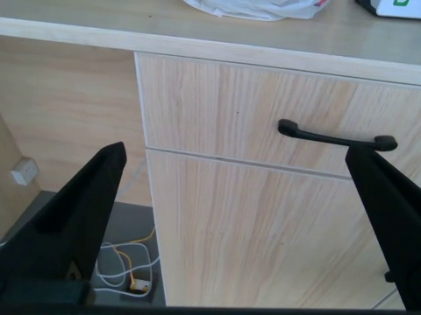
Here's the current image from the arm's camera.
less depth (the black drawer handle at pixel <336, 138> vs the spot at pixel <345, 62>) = the spot at pixel <345, 62>
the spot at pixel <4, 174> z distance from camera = 1170 mm
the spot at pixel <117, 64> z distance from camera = 893 mm
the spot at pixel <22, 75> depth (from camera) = 983 mm
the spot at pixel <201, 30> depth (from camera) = 298 mm
